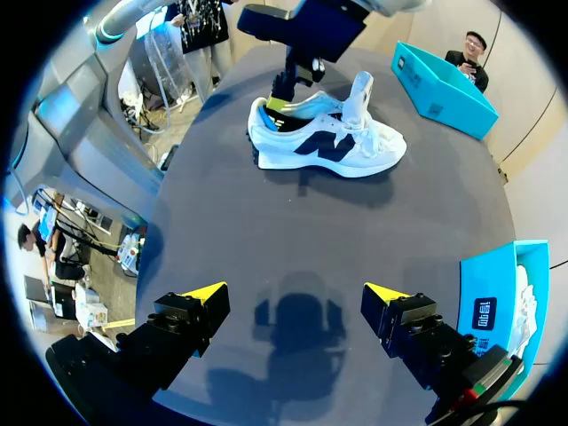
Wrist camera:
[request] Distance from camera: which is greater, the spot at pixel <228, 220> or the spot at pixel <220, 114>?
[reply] The spot at pixel <220, 114>, by depth.
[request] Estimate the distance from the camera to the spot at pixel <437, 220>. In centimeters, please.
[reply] 28.6 cm.
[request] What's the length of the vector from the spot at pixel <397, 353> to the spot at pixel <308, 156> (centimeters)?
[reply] I'd say 29.3 cm.
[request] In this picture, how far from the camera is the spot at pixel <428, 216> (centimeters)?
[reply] That's 29.0 cm.
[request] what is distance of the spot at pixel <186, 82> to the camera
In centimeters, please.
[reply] It's 162.1 cm away.
